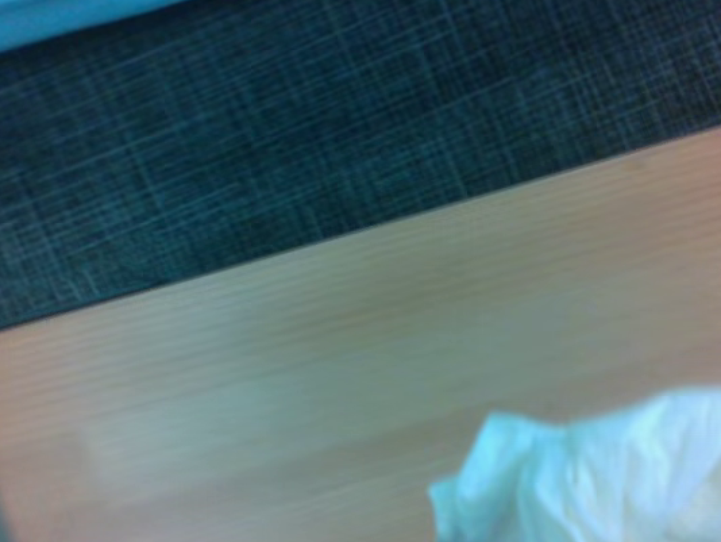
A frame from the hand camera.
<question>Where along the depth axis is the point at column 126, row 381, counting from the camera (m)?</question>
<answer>~0.269 meters</answer>
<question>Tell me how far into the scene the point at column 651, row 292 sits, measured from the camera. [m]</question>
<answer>~0.294 meters</answer>
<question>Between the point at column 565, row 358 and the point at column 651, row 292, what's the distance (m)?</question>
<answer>~0.039 meters</answer>
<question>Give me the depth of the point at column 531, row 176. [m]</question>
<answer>~0.771 meters</answer>
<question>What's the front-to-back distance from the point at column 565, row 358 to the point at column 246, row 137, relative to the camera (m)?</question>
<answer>~0.475 meters</answer>
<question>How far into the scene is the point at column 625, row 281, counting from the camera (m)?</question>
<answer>~0.293 meters</answer>
